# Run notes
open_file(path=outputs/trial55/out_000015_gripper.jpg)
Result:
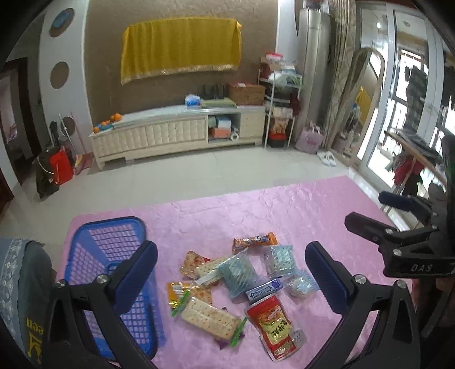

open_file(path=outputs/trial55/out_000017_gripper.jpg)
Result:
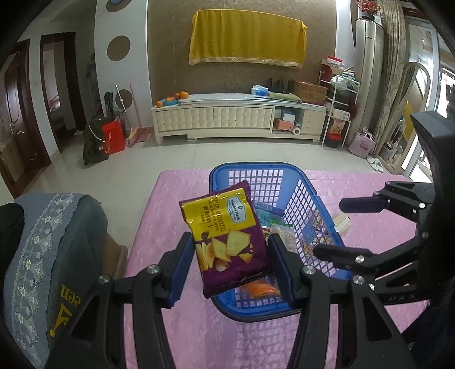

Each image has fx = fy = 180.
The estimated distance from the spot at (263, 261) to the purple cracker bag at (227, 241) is 29 mm.
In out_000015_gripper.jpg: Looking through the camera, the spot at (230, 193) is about 1191 mm away.
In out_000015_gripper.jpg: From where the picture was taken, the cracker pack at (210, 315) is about 251 mm away.
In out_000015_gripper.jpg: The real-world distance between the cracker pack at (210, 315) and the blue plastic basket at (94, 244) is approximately 279 mm.
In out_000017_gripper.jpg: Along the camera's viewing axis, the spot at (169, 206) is 409 mm out.
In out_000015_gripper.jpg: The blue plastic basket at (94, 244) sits 276 mm from the camera.
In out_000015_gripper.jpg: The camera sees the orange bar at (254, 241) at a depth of 377 mm.
